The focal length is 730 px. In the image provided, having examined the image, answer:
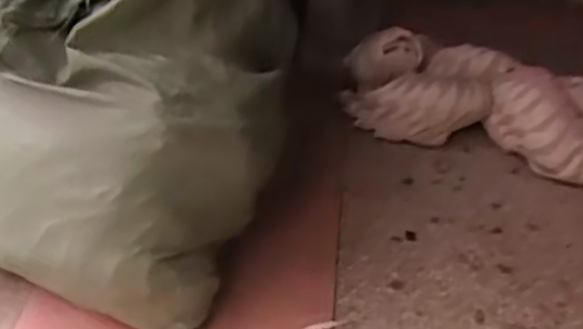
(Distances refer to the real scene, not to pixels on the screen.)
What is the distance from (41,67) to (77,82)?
0.074 metres

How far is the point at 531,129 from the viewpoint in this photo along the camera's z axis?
1752mm

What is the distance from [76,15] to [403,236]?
77.5cm

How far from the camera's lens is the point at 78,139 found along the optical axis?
1.147 metres

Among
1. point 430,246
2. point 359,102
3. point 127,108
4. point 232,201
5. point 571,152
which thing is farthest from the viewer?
point 359,102

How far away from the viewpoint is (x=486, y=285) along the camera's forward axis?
139.2 cm

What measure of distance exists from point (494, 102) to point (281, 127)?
757 millimetres

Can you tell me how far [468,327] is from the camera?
130.6 cm

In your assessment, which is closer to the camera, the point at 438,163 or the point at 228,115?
the point at 228,115

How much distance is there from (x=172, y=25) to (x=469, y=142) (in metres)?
0.950

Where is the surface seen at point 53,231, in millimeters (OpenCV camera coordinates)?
(-357, 101, 1097)

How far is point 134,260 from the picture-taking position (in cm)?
109.8

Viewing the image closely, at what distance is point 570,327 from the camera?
131.5 centimetres

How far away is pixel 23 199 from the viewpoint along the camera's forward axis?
114.8 cm

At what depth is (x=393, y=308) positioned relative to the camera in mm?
1321

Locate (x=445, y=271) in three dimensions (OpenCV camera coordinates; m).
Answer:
(0.292, 0.203, 1.410)

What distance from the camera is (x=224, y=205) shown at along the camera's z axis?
49.40 inches

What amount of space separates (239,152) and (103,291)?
31.9 cm

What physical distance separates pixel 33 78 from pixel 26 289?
37.0 cm

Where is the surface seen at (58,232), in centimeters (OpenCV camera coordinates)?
(-35.0, 10.2, 109.5)

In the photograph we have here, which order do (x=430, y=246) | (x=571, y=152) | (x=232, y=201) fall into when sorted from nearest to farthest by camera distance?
(x=232, y=201) < (x=430, y=246) < (x=571, y=152)

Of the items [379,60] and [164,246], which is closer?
[164,246]

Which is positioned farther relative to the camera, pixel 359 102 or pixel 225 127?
pixel 359 102
